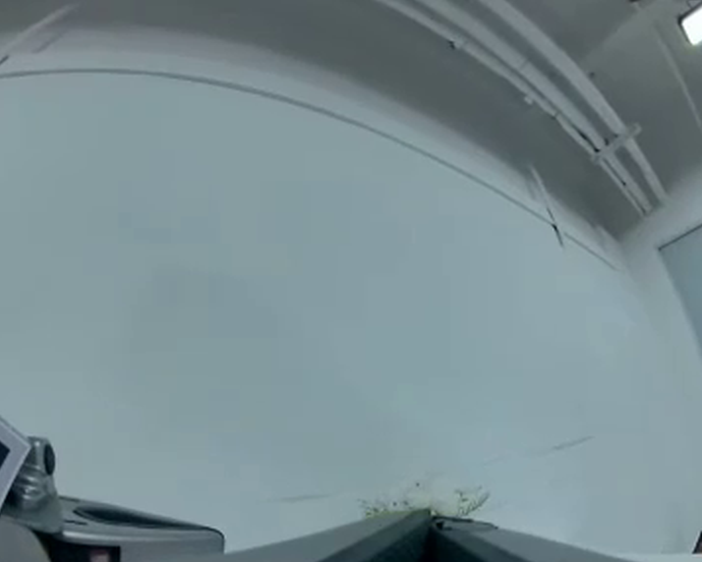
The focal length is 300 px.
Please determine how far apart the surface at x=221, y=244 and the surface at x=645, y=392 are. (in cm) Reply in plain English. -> Roughly 219.3 centimeters in a straight line.
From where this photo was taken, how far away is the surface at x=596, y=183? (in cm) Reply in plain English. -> Its depth is about 272.1 centimeters.
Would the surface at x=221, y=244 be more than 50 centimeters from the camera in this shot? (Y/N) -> Y
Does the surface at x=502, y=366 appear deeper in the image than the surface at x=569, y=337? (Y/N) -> N
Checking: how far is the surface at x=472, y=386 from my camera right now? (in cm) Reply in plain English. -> Around 69.1 centimeters.
